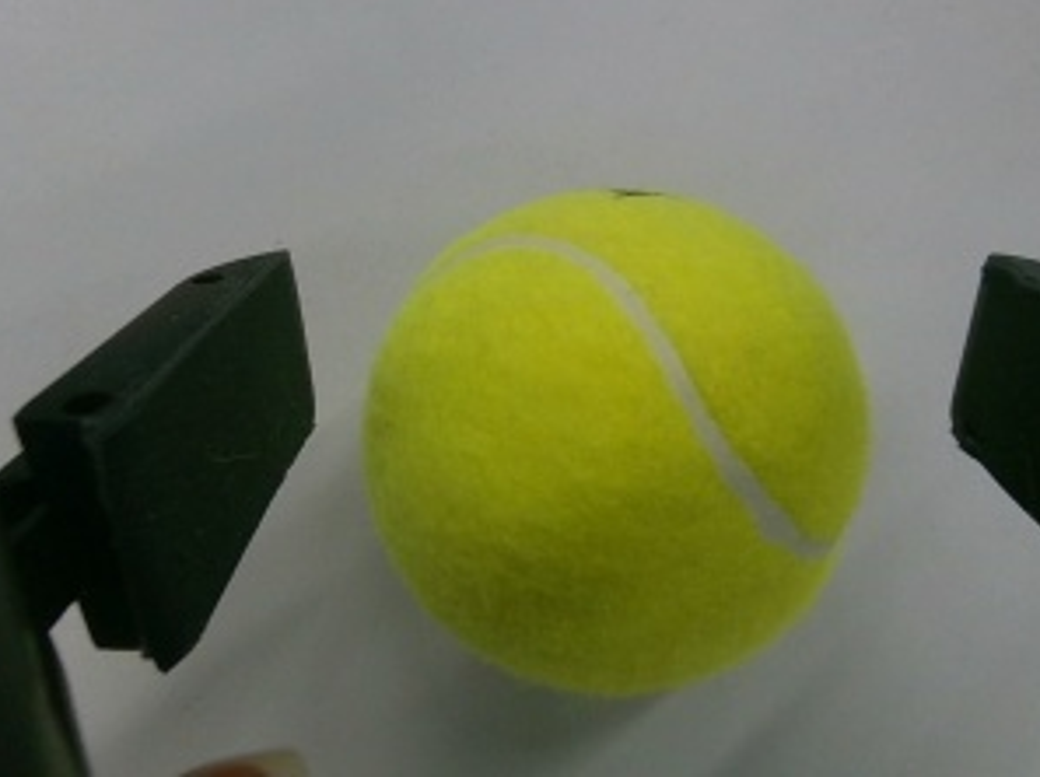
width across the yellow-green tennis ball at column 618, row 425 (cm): 6
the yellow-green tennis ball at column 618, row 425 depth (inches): 3
